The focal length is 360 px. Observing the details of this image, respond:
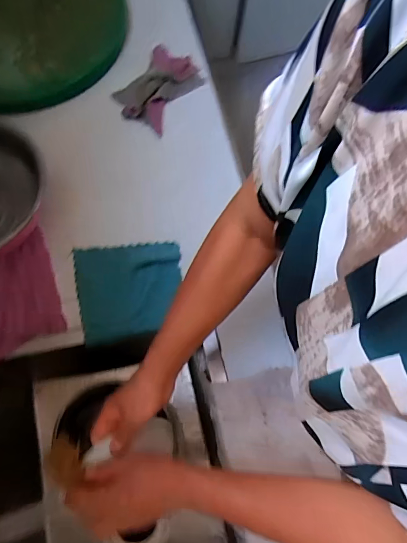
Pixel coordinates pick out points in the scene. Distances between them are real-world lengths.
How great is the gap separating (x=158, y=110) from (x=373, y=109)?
616 mm

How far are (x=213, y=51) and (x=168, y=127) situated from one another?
3.852ft

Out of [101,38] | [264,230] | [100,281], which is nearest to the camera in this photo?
[264,230]

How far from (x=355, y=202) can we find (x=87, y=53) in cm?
74.4

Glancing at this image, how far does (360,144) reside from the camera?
0.205 metres

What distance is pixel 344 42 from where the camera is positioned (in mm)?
206

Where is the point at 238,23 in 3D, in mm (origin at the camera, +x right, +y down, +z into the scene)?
(125, -972, 1658)

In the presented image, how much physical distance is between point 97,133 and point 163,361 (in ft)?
1.650

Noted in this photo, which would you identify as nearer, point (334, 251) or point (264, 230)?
point (334, 251)

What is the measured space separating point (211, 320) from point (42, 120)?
1.727 ft

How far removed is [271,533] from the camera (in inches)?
13.13

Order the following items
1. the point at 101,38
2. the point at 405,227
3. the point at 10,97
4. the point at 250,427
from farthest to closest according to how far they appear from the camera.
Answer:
the point at 101,38 → the point at 10,97 → the point at 250,427 → the point at 405,227

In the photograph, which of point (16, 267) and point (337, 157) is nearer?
point (337, 157)

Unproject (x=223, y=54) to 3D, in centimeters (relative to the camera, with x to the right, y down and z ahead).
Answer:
(7.4, -91.0, 175.2)

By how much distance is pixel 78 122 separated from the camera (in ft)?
2.334

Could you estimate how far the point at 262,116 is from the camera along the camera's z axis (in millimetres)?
326

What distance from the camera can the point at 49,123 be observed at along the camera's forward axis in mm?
699

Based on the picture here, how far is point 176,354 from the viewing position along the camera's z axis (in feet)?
1.372

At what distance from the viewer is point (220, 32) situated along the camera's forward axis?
1.658m

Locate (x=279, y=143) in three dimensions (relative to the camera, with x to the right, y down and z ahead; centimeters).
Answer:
(5.1, -8.5, 27.8)

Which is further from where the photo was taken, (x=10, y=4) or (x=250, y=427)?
(x=10, y=4)

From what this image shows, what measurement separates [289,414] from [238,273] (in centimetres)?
25.4

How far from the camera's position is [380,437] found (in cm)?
23.8
